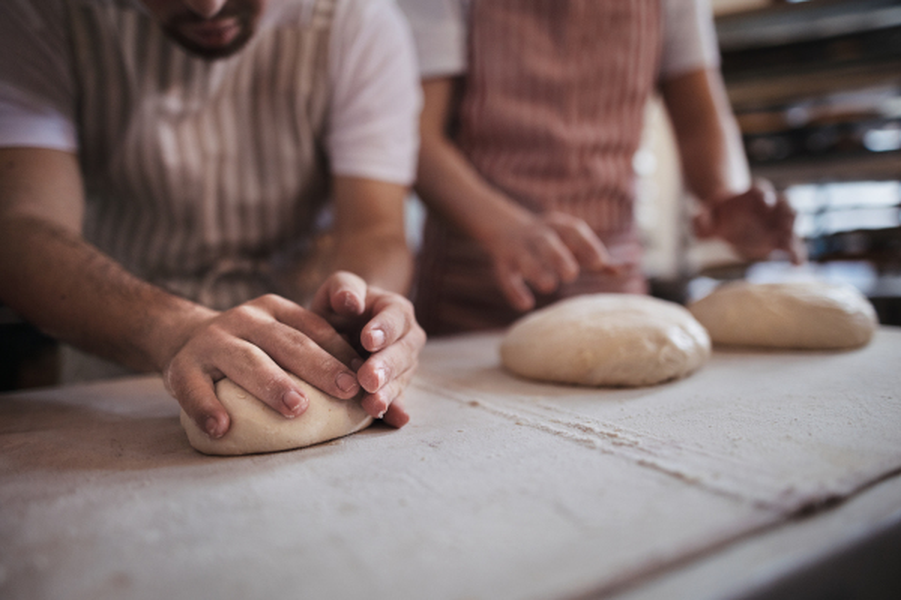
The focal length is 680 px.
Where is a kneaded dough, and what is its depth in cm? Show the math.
Pixel: (607, 342)
Edge pixels: (500, 345), (709, 339)
Span in the image = sqrt((709 - 500)^2 + (345 - 339)^2) = 209 px
True span: about 23.0 cm
Depth = focal length * true span / span in the image = 680 * 23.0 / 209 = 74.8 cm
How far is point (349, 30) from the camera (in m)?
0.942
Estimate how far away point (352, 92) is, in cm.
96.7
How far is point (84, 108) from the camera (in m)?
0.854
